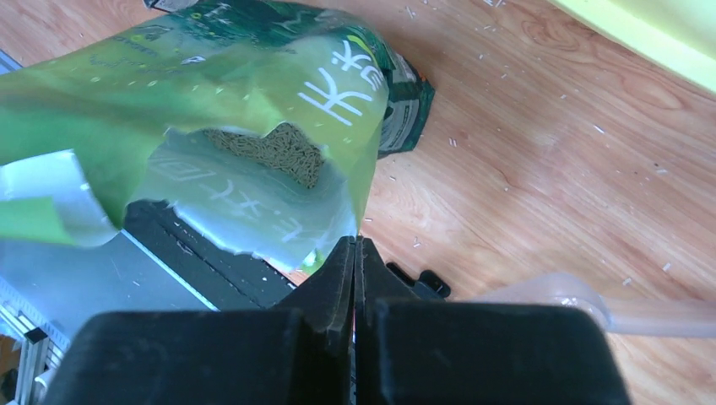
How far ahead of the fingertips is the bag at pixel [211, 92], measured along the gripper's pointing direction?
4.4 centimetres forward.
To grab the bag at pixel [211, 92], do I steer left or right?
Looks like left.
